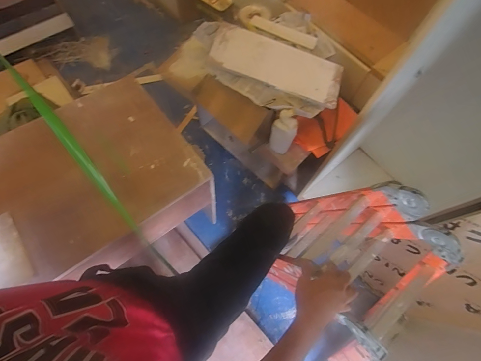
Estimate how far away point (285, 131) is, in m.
1.067
